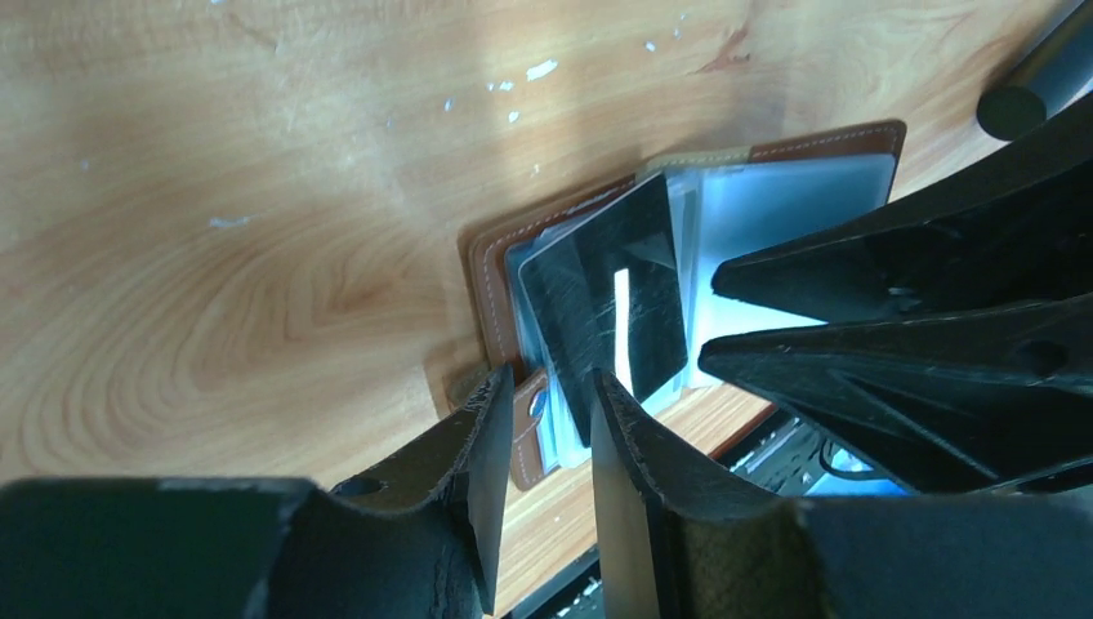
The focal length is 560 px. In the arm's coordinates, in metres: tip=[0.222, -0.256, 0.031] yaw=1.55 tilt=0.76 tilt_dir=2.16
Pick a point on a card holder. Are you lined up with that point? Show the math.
Card holder: pixel (874, 138)
Where the gripper would land if it went straight down: (506, 346)
Gap right in the picture ≈ 0.117 m
Gap up in the picture ≈ 0.053 m
Picture right, in the arm's axes = (cos(yaw), sin(yaw)) = (cos(1.55), sin(1.55)) = (0.021, 1.000)
Picture up, in the arm's axes = (-sin(yaw), cos(yaw)) = (-1.000, 0.021)
Move = gap right × picture right + gap up × picture up = 0.117 × (0.021, 1.000) + 0.053 × (-1.000, 0.021) = (-0.051, 0.118) m
New position = tip + move = (0.222, -0.256) + (-0.051, 0.118) = (0.171, -0.138) m
Length of the move = √((-0.051)² + 0.118²) = 0.129 m
Lined up (within 0.02 m)? 0.129 ≥ 0.02, so no
